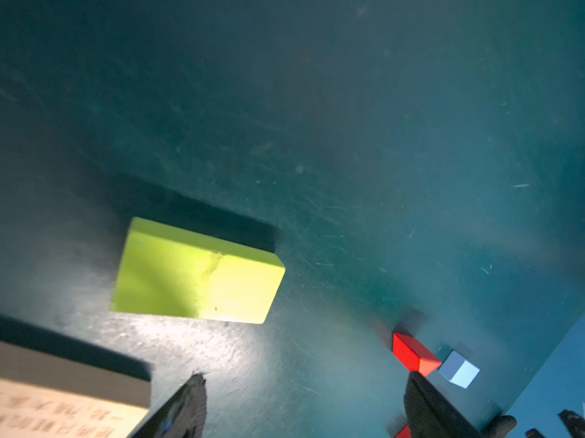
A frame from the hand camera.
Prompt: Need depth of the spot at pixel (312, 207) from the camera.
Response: 12.3cm.

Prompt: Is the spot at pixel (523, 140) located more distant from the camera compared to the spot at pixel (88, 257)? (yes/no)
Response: Yes.

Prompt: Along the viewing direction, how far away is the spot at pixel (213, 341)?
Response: 12.8cm.

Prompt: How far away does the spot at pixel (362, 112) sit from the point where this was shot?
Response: 11.6cm.

